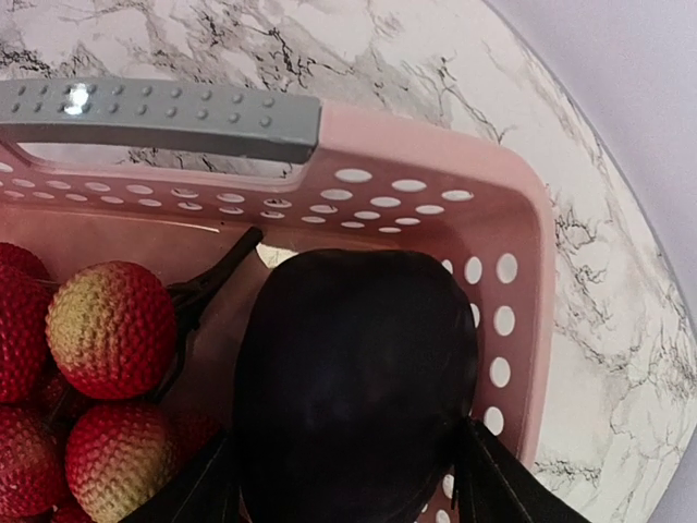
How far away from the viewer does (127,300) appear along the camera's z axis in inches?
3.10

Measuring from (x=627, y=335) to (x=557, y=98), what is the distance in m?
0.174

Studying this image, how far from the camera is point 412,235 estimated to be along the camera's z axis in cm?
13.9

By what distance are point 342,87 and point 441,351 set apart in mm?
129

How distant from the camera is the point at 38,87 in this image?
0.186 feet

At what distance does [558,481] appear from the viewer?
0.622ft

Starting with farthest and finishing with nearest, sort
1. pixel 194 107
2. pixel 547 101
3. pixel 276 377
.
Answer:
pixel 547 101 > pixel 276 377 > pixel 194 107

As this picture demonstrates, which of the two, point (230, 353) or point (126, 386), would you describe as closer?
point (126, 386)

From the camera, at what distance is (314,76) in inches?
6.31

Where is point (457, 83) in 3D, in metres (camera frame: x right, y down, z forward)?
(0.064, -0.095, 0.182)

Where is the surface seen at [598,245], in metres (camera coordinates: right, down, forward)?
(0.169, -0.008, 0.206)

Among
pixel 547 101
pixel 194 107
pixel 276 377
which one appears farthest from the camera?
pixel 547 101

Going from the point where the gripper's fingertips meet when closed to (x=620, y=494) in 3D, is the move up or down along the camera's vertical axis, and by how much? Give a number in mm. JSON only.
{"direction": "down", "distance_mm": 150}

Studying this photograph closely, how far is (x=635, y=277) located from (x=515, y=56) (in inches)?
7.08

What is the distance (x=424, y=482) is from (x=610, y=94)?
272 millimetres

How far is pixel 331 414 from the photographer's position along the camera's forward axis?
8.1cm

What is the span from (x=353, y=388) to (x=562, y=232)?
0.178 meters

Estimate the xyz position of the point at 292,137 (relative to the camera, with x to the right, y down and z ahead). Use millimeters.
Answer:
(-9, -23, 70)

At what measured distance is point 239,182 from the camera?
0.100 m

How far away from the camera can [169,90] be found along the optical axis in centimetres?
6.4

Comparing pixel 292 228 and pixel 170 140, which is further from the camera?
pixel 292 228

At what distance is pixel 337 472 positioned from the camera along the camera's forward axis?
80mm

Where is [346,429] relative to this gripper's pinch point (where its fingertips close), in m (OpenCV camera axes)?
(0.001, -0.012, -0.013)

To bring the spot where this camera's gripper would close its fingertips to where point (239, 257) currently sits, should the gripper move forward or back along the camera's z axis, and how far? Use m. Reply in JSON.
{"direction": "forward", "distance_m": 0.050}

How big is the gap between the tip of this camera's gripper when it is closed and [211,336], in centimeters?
7.3

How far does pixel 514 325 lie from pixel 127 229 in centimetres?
14.2

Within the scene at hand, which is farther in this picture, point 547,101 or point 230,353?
point 547,101
